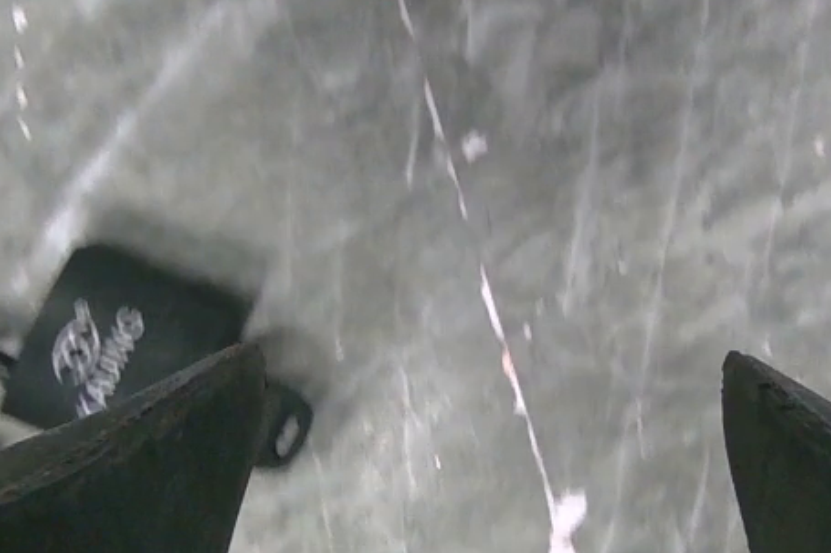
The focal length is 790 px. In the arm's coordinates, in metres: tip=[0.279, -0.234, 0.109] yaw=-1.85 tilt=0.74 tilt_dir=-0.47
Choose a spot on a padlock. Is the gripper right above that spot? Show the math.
Padlock: pixel (130, 322)
Where the gripper would land: (450, 279)
Offset right in the image ≈ -0.087 m
Offset up in the image ≈ -0.005 m
Image right, in the arm's axes = (cos(yaw), sin(yaw)) = (cos(-1.85), sin(-1.85)) = (-0.276, -0.961)
Image up, in the arm's axes = (-sin(yaw), cos(yaw)) = (0.961, -0.276)
Move = offset right × image right + offset up × image up = -0.087 × (-0.276, -0.961) + (-0.005) × (0.961, -0.276) = (0.019, 0.085) m
Goal = tip + move = (0.279, -0.234) + (0.019, 0.085) = (0.298, -0.149) m
Distance to move = √(0.019² + 0.085²) = 0.087 m
Lined up (within 0.02 m)? 0.087 ≥ 0.02, so no
